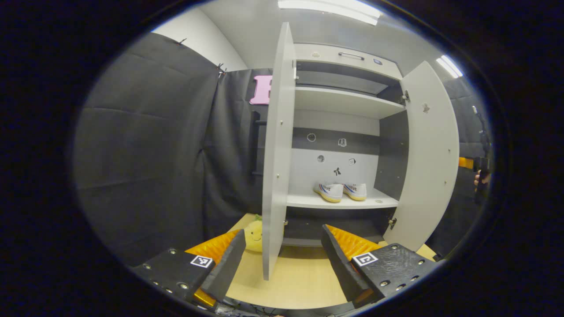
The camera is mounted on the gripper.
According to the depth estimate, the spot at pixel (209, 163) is 100.2 cm from the camera.
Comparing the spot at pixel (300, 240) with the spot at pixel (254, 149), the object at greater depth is the spot at pixel (254, 149).
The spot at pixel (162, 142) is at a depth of 60.2 cm.
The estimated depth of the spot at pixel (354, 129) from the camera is 68.6 cm.
